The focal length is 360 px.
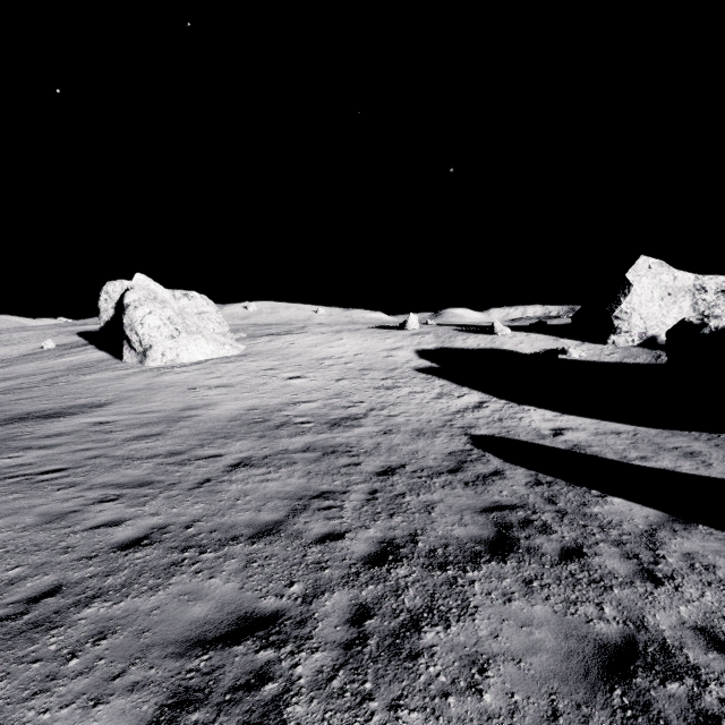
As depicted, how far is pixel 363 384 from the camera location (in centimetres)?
2266

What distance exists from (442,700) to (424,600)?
1.43 metres

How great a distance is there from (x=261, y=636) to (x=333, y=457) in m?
7.04

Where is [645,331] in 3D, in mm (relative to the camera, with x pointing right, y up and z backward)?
(23890, 2633, -30641)

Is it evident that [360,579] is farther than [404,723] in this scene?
Yes

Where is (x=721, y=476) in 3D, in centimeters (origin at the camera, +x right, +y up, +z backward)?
(1018, -323, -1030)

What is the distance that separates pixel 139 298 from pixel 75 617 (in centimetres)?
2986

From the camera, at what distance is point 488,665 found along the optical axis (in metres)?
3.79

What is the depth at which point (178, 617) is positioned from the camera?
14.2 feet

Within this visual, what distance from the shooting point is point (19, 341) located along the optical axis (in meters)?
50.1

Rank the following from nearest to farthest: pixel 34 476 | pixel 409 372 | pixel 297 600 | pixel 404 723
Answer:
pixel 404 723, pixel 297 600, pixel 34 476, pixel 409 372

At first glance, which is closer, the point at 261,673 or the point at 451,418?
the point at 261,673

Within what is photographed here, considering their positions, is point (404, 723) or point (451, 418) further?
point (451, 418)

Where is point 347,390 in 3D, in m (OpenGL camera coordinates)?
(-0.90, -1.63, -21.23)

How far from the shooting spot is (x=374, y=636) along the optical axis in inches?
164

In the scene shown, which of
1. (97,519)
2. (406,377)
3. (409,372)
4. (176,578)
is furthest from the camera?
(409,372)

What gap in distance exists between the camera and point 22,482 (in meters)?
8.58

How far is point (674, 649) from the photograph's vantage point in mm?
4070

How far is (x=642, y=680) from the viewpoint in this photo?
12.0 feet

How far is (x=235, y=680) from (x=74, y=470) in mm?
8481

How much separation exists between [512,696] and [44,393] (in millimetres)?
25192

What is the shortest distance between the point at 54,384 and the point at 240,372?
11.2m

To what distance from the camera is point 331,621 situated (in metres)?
4.37
